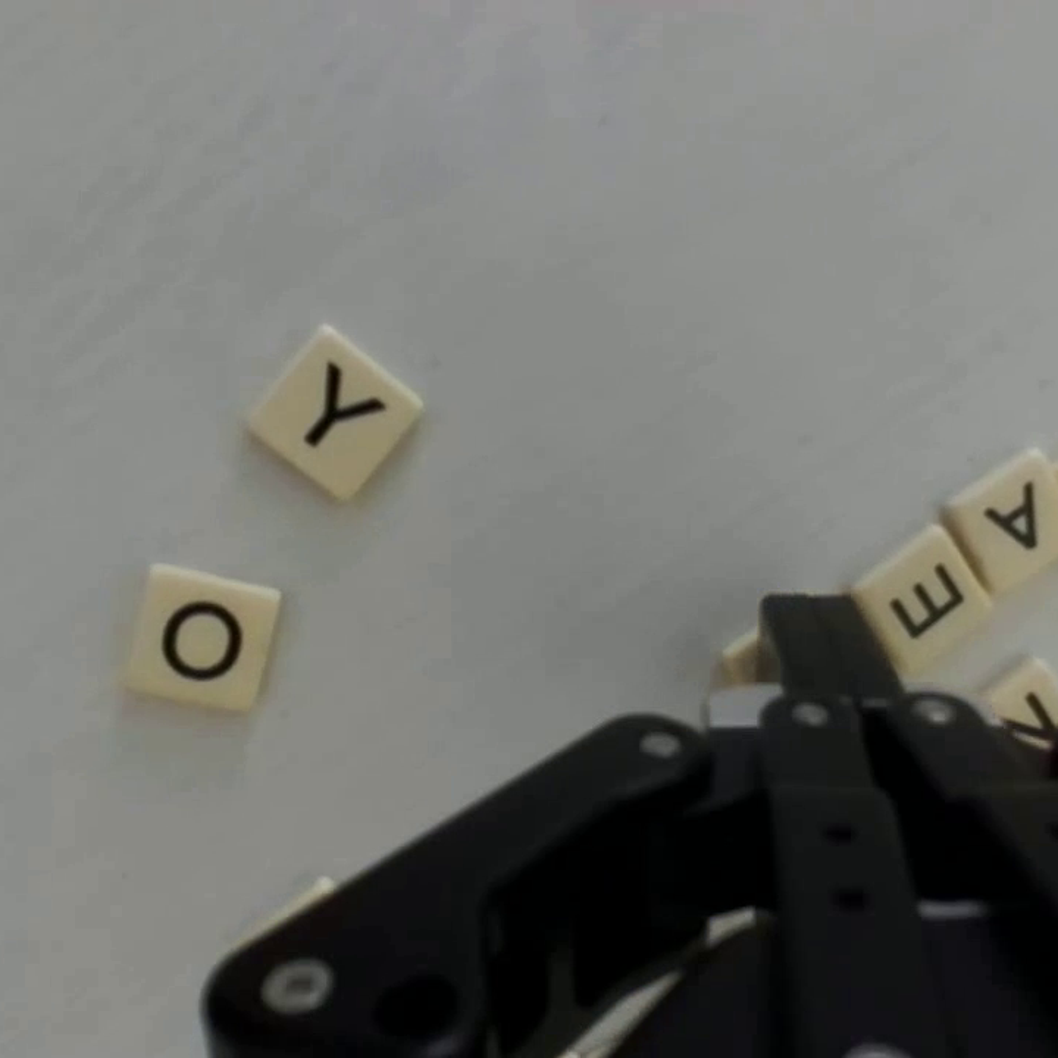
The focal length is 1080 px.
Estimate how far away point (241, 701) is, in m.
0.159
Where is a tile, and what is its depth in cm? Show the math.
Location: (338, 413)
Edge pixels: (283, 374), (387, 455)
Size in the image = sqrt((387 - 283)^2 + (455 - 374)^2) = 132 px
Physical size ≈ 1.8 cm
Depth = focal length * physical size / size in the image = 1080 * 1.8 / 132 = 14.7 cm
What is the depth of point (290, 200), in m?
0.152
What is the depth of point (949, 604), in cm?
18.2
